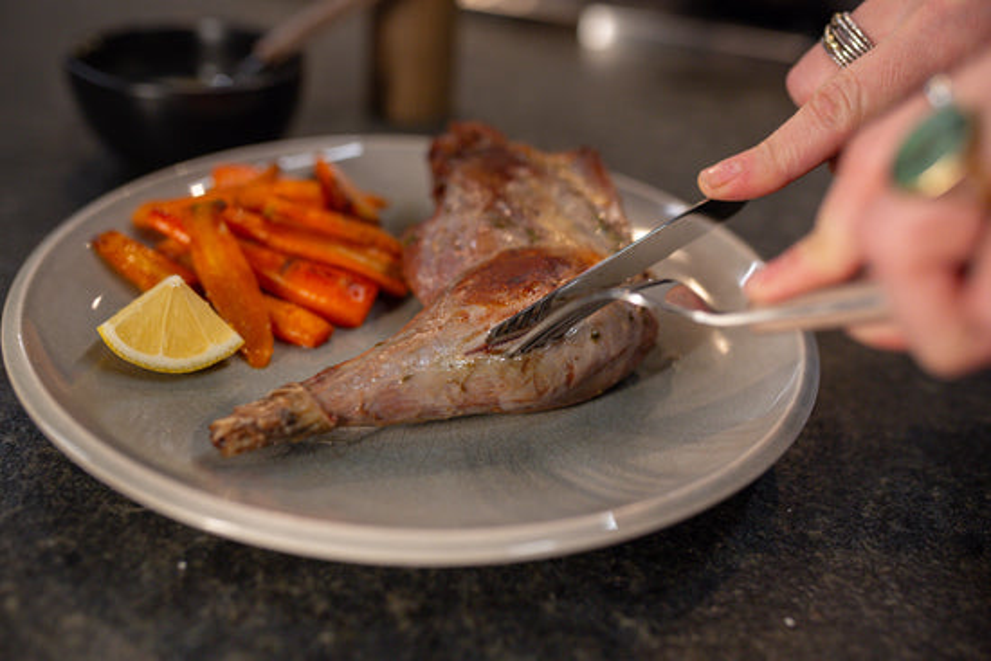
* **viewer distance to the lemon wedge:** 41.1 cm.
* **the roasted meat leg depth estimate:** 41.5 cm.
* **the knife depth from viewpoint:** 39.9 cm.
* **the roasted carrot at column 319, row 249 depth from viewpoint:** 47.7 cm.
